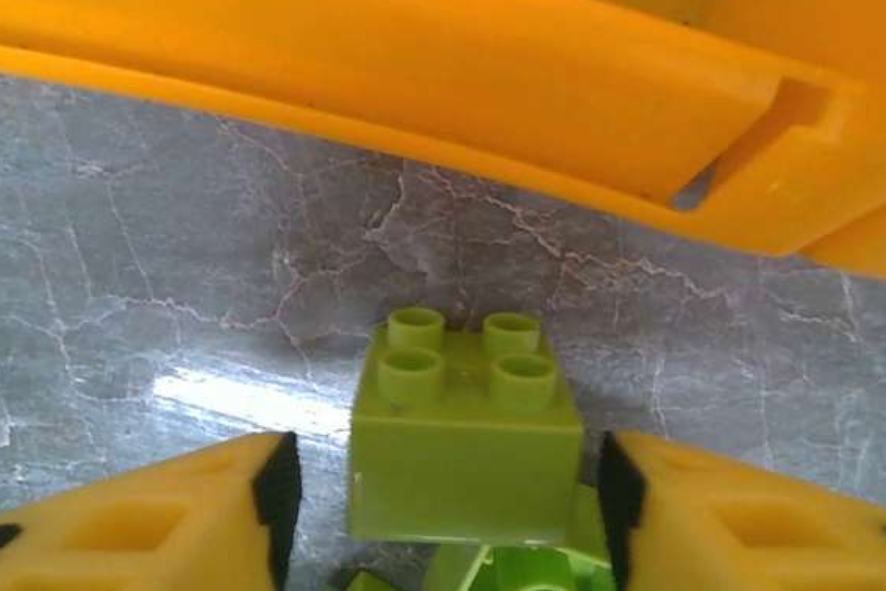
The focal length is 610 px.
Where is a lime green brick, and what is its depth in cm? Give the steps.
Location: (466, 429)
Edge pixels: (351, 421), (582, 433)
Span in the image = √((582 − 351)² + (433 − 421)²) = 231 px
True span ≈ 3.2 cm
Depth = focal length × true span ÷ span in the image = 610 × 3.2 ÷ 231 = 8.5 cm
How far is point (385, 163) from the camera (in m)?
0.104
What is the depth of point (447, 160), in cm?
7.2
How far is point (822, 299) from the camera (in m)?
0.110
